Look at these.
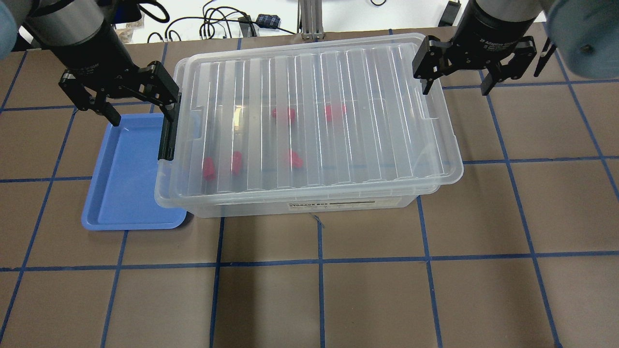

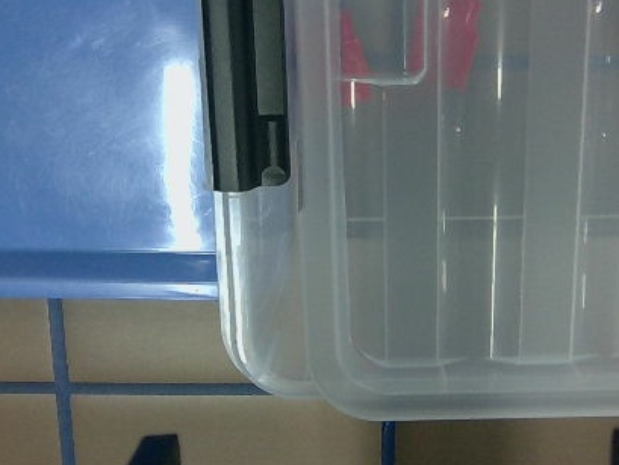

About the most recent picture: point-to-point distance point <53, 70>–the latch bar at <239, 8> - 23 centimetres
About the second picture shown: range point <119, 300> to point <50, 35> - 18 centimetres
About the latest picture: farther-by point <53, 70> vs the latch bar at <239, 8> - 18 centimetres
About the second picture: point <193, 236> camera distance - 48 centimetres
